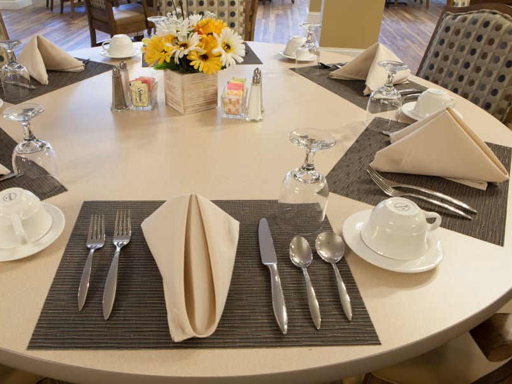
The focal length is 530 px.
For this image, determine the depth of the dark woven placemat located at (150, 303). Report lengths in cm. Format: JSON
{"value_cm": 70.4}
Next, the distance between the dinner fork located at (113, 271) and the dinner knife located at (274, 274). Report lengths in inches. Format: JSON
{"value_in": 8.8}
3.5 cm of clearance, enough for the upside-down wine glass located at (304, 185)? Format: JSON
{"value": false}
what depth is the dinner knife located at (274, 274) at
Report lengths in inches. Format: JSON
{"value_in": 29.1}
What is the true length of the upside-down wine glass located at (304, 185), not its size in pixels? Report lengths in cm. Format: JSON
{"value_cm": 16.6}
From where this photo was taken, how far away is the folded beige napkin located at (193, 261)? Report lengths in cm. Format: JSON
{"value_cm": 68.6}
